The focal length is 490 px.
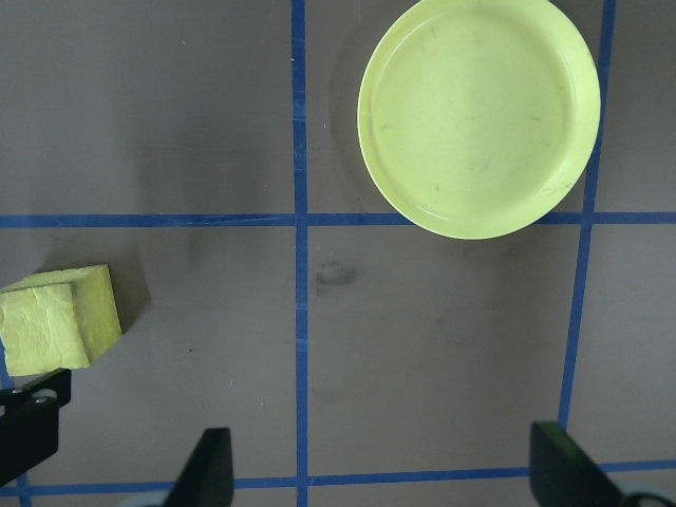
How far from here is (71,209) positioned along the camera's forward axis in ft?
1.246

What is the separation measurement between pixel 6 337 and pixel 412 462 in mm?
346

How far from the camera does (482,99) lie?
382 mm

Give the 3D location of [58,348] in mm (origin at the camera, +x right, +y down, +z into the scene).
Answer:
(-199, 67, 342)

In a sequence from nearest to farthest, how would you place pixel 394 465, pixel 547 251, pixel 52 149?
pixel 52 149 → pixel 547 251 → pixel 394 465

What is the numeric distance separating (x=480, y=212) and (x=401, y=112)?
10.2cm

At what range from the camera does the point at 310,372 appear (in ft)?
1.392

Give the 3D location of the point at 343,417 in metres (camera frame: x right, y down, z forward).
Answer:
(0.001, 0.147, 0.436)

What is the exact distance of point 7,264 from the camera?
386 millimetres

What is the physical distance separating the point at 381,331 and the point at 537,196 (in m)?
0.169

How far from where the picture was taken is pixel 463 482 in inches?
18.10

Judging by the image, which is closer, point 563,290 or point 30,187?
point 30,187

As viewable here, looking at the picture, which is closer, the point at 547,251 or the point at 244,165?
the point at 244,165

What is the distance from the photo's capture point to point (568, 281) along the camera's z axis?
0.423 metres

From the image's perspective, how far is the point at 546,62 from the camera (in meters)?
0.377

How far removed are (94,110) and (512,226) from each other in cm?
33.4

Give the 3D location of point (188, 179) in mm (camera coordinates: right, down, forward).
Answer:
(-120, -58, 381)

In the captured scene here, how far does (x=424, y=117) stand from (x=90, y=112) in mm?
253

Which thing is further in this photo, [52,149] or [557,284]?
[557,284]

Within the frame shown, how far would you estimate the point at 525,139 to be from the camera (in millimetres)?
390

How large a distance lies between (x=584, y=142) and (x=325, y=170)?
0.205m

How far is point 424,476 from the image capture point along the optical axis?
455 mm

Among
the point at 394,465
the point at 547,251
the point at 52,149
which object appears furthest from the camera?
the point at 394,465
